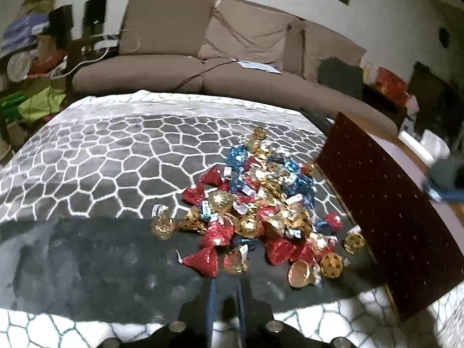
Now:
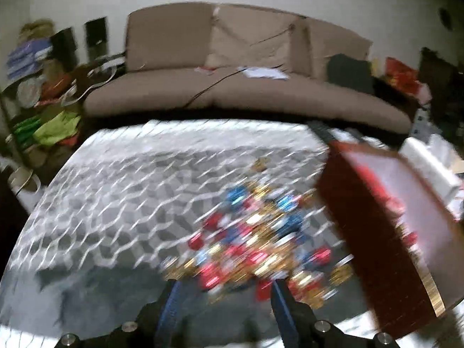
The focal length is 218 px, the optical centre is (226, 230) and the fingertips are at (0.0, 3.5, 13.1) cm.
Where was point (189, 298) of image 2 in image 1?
[183, 255]
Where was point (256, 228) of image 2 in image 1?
[262, 183]
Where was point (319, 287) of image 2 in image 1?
[335, 252]
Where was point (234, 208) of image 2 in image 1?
[236, 165]
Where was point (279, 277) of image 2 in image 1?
[293, 235]
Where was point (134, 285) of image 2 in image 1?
[110, 240]
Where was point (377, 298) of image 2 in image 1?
[393, 269]
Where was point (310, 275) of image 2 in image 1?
[323, 238]
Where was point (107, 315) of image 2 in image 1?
[71, 275]
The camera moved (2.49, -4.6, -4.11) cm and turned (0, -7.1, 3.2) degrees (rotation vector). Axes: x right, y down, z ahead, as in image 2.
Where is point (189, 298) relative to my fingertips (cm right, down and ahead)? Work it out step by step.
Match in image 1: (183, 255)
Lens distortion: small
Corrected for the turn = (183, 255) rotated by (0, 7.1, -3.2) degrees = (212, 256)
Shift in y = 256 - 298 = -42 px
Pixels from centre = 256 - 230 = 26 px
Depth = (focal length · move down - pixels from centre · move ahead) / shift = (218 · (-4.6) - 26 · (-4.11)) / (-42) = (-1002.8 - (-106.86)) / (-42) = -895.94 / (-42) = 21.3 cm
Right of the camera ≈ -3.8 cm
Down from the camera ≈ 7.0 cm
From the fingertips = (right, down, depth) - fingertips = (-3.8, 7.0, 21.3) - (0.0, 3.5, 13.1) = (-3.8, 3.5, 8.2) cm
Between the fingers? no
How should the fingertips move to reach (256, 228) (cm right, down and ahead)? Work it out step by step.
Match in image 1: (262, 183)
Lens distortion: small
Corrected for the turn = (262, 183) rotated by (0, 7.1, -3.2) degrees = (288, 179)
Shift in y = 179 - 228 = -49 px
Pixels from centre = 179 - 230 = -51 px
Depth = (focal length · move down - pixels from centre · move ahead) / shift = (218 · (-4.6) - (-51) · (-4.11)) / (-49) = (-1002.8 - 209.61) / (-49) = -1212.41 / (-49) = 24.7 cm
Right of the camera = (x - centre x) · depth / focal length = (256 - 226) · 24.7 / 218 = 3.4 cm
Down from the camera = (y - centre y) · depth / focal length = (228 - 230) · 24.7 / 218 = -0.2 cm
From the fingertips = (right, down, depth) - fingertips = (3.4, -0.2, 24.7) - (0.0, 3.5, 13.1) = (3.4, -3.7, 11.6) cm
Between the fingers? no
